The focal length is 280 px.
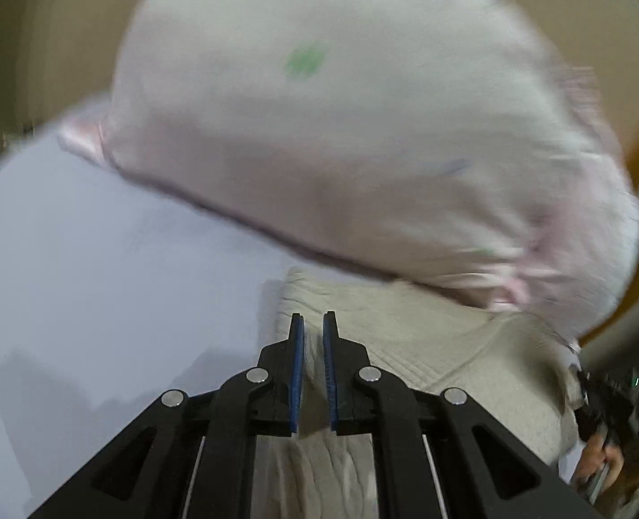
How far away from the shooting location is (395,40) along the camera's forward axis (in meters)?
0.135

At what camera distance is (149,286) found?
151 mm

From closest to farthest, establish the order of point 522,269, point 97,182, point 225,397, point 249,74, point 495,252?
point 225,397 → point 249,74 → point 97,182 → point 495,252 → point 522,269

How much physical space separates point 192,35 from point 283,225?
0.161 meters

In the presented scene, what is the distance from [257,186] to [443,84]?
0.152 meters

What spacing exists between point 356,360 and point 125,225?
180mm

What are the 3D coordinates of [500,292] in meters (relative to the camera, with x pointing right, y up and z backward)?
(0.262, -0.049, -0.336)

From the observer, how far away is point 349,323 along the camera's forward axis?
20.1 cm

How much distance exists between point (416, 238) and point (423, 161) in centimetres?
6.8

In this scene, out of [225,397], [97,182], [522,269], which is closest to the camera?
[225,397]

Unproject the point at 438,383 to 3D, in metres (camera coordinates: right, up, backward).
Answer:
(0.098, -0.102, -0.194)

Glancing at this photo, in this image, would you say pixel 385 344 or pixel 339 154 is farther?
pixel 385 344

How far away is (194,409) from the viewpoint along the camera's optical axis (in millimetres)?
69

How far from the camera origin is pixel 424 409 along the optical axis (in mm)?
70

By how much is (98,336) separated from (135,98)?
0.170 m

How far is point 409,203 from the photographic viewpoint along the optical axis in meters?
0.197

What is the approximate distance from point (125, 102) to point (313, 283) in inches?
8.56

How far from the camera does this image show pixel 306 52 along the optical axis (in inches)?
5.35

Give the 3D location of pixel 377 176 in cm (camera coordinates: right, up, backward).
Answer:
(4.0, 5.6, -18.0)

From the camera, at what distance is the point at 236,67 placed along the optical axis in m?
0.136

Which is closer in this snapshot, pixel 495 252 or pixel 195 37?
pixel 195 37

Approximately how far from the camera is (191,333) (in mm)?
149

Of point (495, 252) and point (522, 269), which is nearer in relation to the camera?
point (495, 252)
